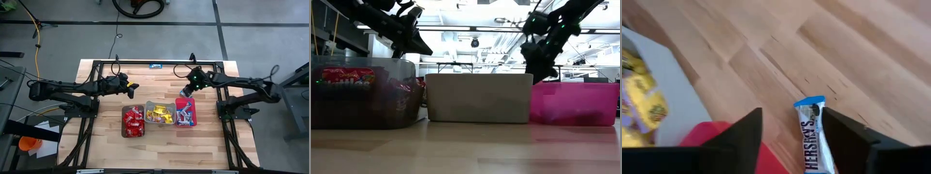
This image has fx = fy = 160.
(1) In the direction the gripper is pointing, how far off is the slim blue-and-white candy bar at x=811, y=140? Roughly is fine.
Solution: About 4 cm
(2) Verify: TCP axis passes within 2 cm of the slim blue-and-white candy bar at x=811, y=140. Reply YES or NO.
Solution: NO
